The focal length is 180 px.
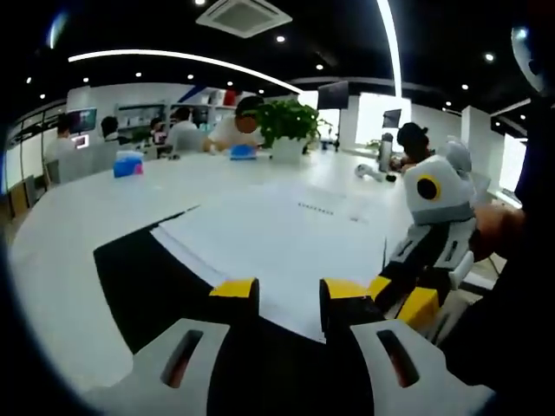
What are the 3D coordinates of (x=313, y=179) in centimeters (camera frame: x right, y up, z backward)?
(8.9, 7.6, -59.1)

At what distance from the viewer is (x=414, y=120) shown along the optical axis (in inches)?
153.28

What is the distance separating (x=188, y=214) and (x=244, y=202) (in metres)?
0.111

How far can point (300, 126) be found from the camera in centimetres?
71.5

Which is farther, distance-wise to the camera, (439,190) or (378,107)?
(378,107)

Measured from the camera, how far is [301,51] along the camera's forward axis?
3132 millimetres

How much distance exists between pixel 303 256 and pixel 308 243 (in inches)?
1.11

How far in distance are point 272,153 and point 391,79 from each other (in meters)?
5.088

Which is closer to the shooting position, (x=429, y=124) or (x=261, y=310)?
(x=261, y=310)

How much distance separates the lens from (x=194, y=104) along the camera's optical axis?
3.974 m

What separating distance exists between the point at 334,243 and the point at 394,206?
0.273 meters

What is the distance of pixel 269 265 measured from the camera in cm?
18.9

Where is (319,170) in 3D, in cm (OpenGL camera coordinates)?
(14.1, 13.8, -75.9)

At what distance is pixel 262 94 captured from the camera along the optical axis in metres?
5.871

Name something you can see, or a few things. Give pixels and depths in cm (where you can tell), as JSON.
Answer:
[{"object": "white-paged bound document", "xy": [286, 238], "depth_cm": 24.2}, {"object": "black mat", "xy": [143, 277], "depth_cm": 13.6}, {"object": "white table", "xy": [77, 217]}]

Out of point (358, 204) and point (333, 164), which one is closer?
point (358, 204)

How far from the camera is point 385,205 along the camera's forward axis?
0.403 metres

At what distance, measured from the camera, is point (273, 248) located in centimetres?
21.9
